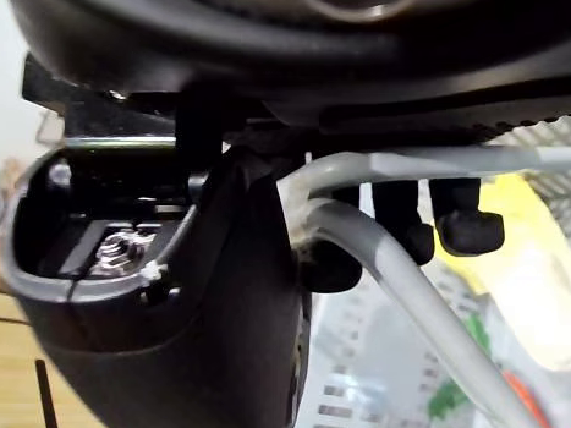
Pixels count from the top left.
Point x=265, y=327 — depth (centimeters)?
7.4cm
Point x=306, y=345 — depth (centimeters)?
10.3cm
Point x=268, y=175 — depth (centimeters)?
7.6cm
